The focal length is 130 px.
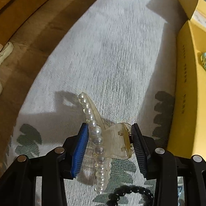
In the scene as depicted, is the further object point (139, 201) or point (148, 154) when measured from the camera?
point (139, 201)

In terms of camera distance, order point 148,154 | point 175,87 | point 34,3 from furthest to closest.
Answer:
point 34,3, point 175,87, point 148,154

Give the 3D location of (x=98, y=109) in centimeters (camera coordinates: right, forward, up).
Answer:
(-0.6, 15.7, -0.8)

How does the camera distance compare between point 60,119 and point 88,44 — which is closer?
point 60,119

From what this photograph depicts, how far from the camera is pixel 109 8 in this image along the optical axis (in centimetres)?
22.5

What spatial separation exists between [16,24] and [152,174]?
85.8cm

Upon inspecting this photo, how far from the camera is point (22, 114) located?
166 mm

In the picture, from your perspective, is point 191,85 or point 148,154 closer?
point 148,154

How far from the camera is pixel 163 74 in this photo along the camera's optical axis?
0.576 feet

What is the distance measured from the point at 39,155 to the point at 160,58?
224 millimetres

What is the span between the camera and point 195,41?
0.675 ft

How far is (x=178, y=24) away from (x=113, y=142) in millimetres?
287

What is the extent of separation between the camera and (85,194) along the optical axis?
0.126 m

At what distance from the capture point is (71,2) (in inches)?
30.29

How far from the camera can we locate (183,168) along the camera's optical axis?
0.202 feet

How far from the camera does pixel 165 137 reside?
6.05 inches

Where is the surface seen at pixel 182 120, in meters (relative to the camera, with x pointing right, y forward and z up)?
(0.095, 0.133, -0.022)

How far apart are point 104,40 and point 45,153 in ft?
0.605

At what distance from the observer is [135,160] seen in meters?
0.141

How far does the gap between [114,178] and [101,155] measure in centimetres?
5.0

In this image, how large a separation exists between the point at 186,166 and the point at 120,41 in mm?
190

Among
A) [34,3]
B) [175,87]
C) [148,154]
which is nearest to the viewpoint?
[148,154]

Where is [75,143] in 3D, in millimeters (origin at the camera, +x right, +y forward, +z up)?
(-19, 86, -29)
